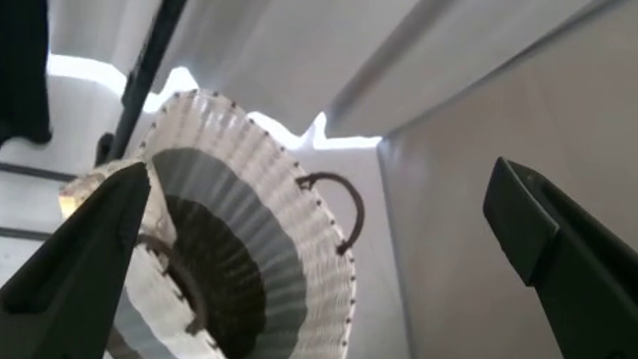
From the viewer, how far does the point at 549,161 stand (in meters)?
1.154

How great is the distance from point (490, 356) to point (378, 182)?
612mm

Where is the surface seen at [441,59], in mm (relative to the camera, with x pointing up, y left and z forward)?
(329, -334, 1286)

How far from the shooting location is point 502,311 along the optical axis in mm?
1154

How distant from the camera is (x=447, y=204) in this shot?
4.432ft

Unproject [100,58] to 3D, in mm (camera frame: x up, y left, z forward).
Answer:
(290, 523, 1053)

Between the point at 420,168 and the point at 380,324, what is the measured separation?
493 millimetres

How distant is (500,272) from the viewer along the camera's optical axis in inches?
46.50

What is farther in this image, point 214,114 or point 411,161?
point 411,161

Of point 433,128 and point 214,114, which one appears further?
point 433,128

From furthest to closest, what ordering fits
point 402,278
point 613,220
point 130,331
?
point 402,278 > point 613,220 > point 130,331

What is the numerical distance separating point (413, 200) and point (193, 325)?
101.4 centimetres

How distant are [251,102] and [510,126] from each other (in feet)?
2.341

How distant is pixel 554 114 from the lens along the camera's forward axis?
1.173 m

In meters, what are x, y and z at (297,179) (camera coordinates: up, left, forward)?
(0.000, 0.038, 0.781)

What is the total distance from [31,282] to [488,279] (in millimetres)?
1224

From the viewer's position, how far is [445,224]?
4.393 ft

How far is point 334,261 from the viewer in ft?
2.546

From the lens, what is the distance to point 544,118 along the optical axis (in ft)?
3.901

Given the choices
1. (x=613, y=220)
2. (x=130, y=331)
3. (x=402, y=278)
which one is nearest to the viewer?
(x=130, y=331)

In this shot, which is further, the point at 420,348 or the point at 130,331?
the point at 420,348

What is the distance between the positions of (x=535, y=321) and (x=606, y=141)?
1.442 feet

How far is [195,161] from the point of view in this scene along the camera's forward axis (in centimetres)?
86.7
